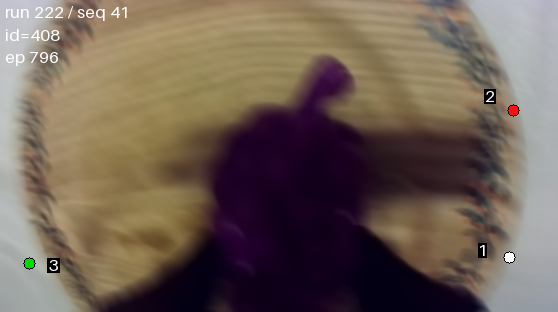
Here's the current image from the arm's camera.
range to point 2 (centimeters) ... 13.4
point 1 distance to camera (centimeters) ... 15.3
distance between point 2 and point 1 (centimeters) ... 9.0
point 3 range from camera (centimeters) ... 23.5
